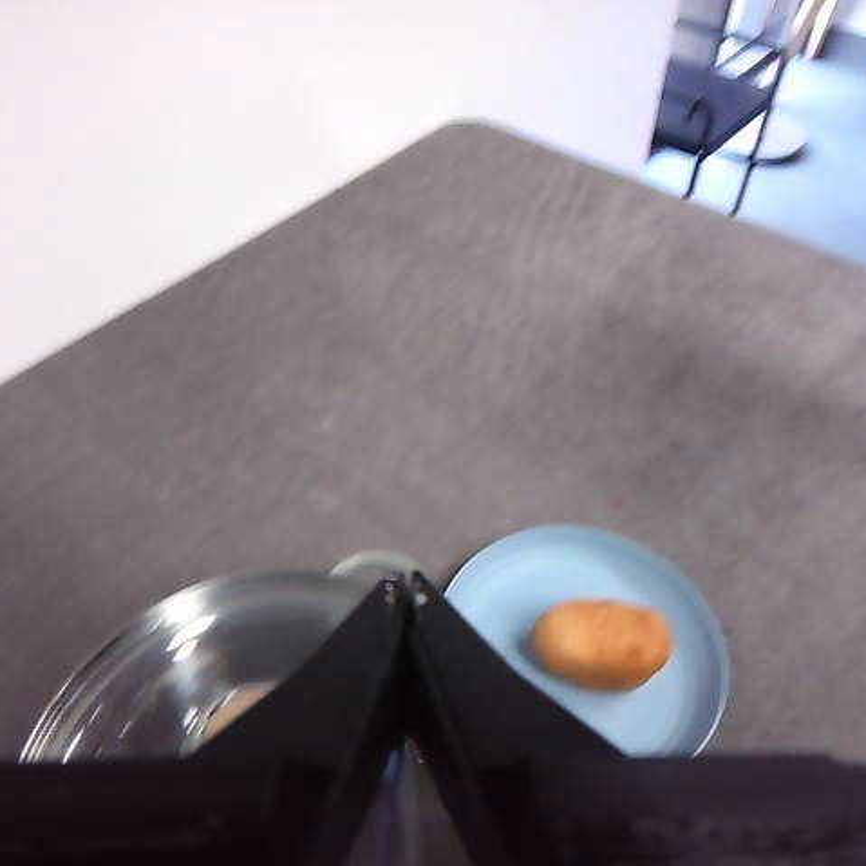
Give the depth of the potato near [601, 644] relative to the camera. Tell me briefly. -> Close to 539 mm.
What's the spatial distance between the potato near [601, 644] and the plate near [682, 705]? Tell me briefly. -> About 74 mm.
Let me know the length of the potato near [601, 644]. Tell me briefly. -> About 95 mm, I think.
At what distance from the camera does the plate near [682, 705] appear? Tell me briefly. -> The plate near [682, 705] sits about 553 mm away.
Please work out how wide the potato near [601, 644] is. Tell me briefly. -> It measures about 59 mm.
